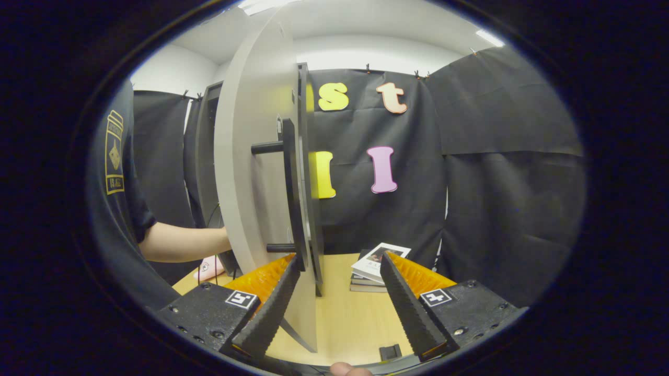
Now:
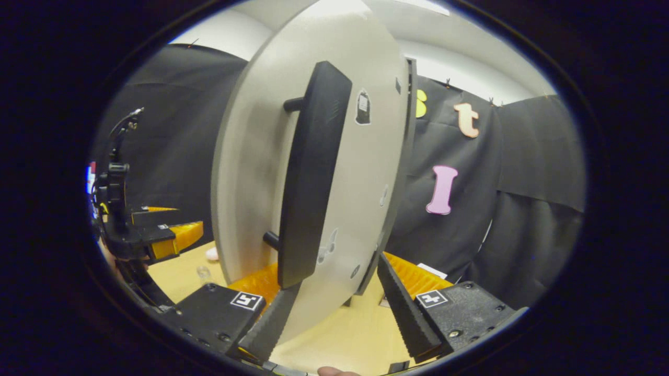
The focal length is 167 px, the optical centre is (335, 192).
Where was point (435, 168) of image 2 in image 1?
[369, 151]
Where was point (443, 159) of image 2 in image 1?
[376, 140]
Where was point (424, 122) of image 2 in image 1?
[349, 112]
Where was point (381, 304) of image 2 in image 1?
[352, 289]
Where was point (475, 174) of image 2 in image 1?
[414, 146]
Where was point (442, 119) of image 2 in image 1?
[367, 104]
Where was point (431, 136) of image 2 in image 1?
[359, 122]
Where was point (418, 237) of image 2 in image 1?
[375, 218]
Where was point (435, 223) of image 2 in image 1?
[387, 201]
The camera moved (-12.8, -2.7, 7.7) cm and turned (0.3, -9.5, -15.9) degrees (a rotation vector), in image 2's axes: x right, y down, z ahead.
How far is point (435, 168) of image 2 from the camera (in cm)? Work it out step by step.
Match in image 1: (369, 151)
Lens distortion: too large to triangulate
Estimated depth ≈ 74.0 cm
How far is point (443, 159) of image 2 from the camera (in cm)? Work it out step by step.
Match in image 1: (376, 140)
Lens distortion: too large to triangulate
Estimated depth ≈ 72.2 cm
